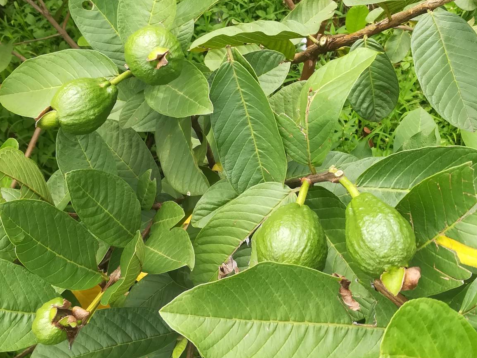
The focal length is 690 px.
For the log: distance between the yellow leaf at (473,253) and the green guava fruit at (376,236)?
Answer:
2.3 in
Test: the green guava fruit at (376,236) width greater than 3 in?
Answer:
no
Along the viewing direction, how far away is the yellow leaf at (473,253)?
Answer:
14.8 in
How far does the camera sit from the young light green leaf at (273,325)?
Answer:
13.9 in
